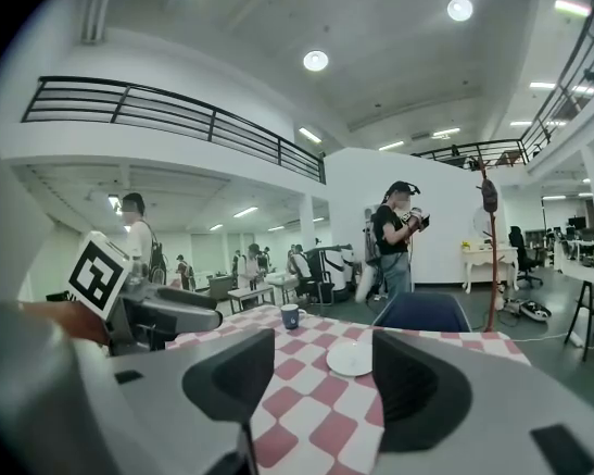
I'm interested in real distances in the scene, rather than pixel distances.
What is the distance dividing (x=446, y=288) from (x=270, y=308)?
3.375 meters

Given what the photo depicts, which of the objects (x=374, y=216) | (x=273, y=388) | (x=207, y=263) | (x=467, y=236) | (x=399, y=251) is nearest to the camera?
(x=273, y=388)

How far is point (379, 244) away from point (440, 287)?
100.83 inches

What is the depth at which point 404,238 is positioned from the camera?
120.5 centimetres

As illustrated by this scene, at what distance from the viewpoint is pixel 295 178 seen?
3.602m

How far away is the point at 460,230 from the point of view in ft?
7.366

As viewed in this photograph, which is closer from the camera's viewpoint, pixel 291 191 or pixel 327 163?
pixel 291 191

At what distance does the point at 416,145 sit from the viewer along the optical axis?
18.474ft

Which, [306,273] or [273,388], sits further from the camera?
[306,273]

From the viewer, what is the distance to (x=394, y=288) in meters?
1.224

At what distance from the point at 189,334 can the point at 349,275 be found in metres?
3.130

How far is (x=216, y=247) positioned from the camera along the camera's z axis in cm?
569.6

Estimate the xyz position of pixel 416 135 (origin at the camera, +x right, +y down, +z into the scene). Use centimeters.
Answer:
(494.9, -456.1, 538.4)

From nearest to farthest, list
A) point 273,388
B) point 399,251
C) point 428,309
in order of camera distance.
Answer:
point 273,388 < point 428,309 < point 399,251

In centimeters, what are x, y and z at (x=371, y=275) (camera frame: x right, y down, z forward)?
(68.6, 34.8, 138.1)

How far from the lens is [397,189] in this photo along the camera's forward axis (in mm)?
1309

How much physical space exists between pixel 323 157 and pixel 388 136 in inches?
153.04

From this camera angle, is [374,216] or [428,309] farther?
[374,216]

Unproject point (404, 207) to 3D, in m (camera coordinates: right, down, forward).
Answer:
(0.975, -0.297, 1.308)

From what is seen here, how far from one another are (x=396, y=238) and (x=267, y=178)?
2603 millimetres

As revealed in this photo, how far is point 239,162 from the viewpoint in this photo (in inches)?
105.49

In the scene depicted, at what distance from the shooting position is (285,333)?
601 millimetres

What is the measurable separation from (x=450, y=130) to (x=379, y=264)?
303.45 inches
